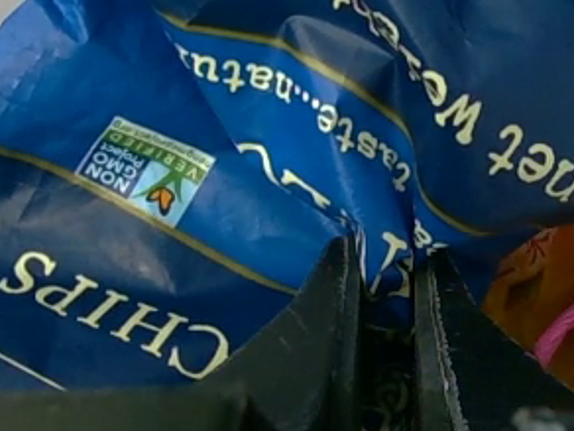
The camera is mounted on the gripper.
Pick the farther one: the dark blue chip bag @ (246, 75) or the spot at pixel (10, 313).
Answer:
spot at pixel (10, 313)
Pick the farther one: the spot at pixel (569, 71) or the spot at pixel (85, 97).
Answer:
spot at pixel (85, 97)
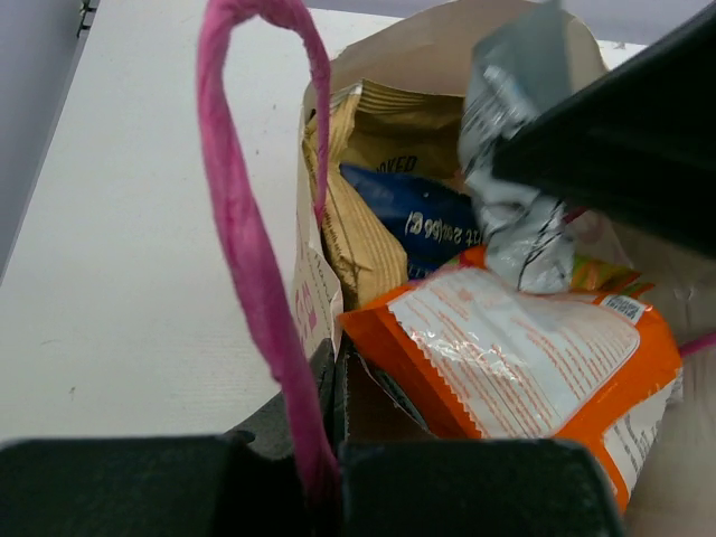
Pick the farther one: the orange pack @ (526, 358) or the tan chip bag @ (369, 224).
Answer:
tan chip bag
Pick the farther one: the spot at pixel (107, 62) or the dark blue bag @ (420, 224).
Answer:
spot at pixel (107, 62)
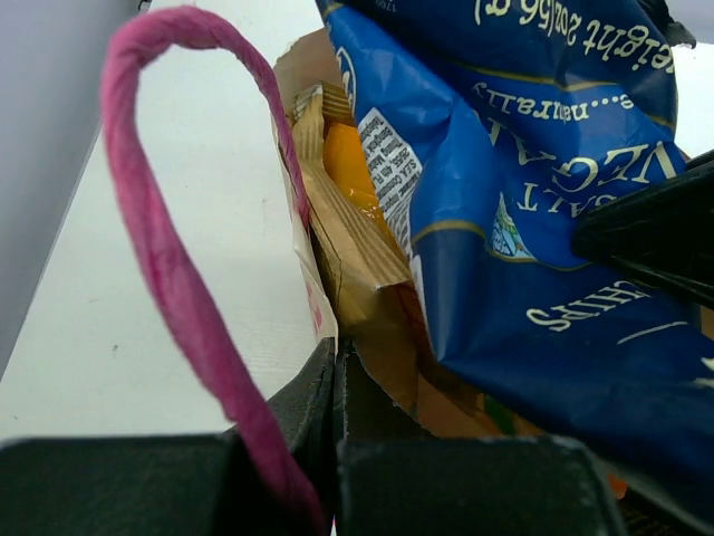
Pick the farther one: the spot at pixel (13, 183) or the spot at pixel (507, 107).
Answer:
spot at pixel (13, 183)
Pick the farther one: the spot at pixel (591, 147) or the spot at pixel (57, 150).
Answer:
spot at pixel (57, 150)
